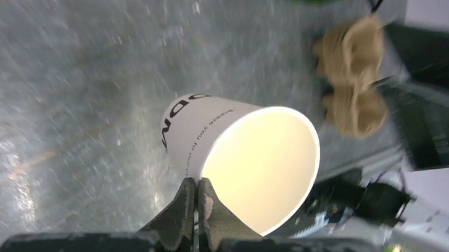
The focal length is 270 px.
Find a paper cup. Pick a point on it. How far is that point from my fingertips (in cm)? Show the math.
Where the fingertips would meet: pixel (196, 182), depth ≈ 14.9 cm
Paper cup: pixel (244, 145), depth ≈ 21.1 cm
Ahead = object depth − fingertip depth = 21.1 − 14.9 = 6.2 cm
Right of the fingertips ≈ 3.7 cm
Down from the fingertips ≈ -2.1 cm
Distance = √(ahead² + right² + down²) = √(6.2² + 3.7² + (-2.1)²) = 7.5 cm
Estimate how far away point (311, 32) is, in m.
0.500
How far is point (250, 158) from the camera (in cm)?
21.0
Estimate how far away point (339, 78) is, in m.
0.469
